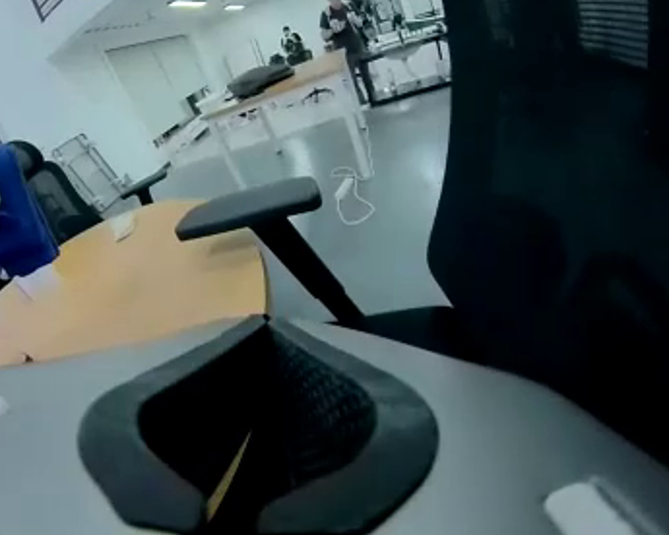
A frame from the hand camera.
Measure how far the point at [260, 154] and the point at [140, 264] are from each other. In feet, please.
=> 8.8
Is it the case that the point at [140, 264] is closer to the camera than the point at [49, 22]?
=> yep
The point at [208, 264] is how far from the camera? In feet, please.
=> 1.5
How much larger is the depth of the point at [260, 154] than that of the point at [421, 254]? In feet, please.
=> 5.1
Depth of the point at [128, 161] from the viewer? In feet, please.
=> 12.4
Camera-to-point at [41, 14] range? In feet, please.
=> 5.5
